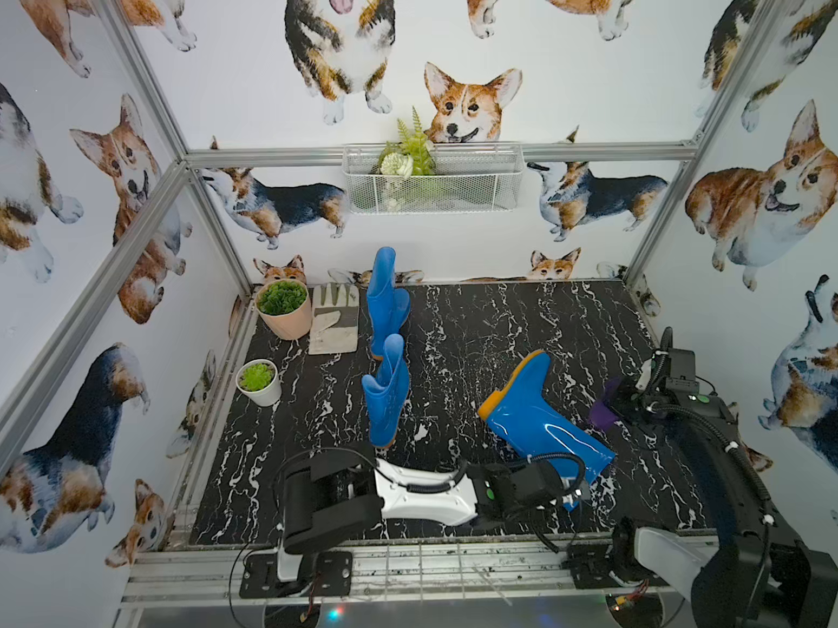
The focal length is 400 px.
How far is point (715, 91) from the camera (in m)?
0.868
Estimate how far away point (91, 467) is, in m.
0.665
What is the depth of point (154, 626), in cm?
71.6
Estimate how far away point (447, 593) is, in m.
0.750
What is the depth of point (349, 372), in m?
1.043
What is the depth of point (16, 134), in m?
0.554
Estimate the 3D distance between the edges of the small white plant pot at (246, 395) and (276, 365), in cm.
9.1
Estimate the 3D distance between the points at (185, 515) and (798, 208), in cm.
132.9
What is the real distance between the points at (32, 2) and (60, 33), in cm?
5.1
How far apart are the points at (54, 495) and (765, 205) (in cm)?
133.7
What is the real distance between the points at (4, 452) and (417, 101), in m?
0.893
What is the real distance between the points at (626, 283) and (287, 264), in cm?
104.5
